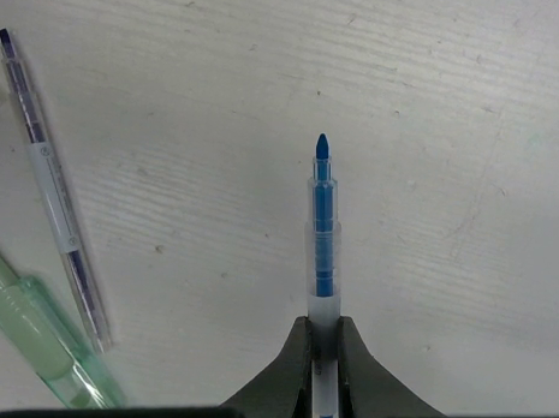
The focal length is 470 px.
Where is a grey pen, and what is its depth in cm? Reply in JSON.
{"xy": [51, 180], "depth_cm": 20.2}
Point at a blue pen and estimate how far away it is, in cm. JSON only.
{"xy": [320, 268], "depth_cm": 12.8}
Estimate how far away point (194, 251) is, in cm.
21.7
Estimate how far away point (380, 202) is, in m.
0.21
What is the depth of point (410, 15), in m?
0.19
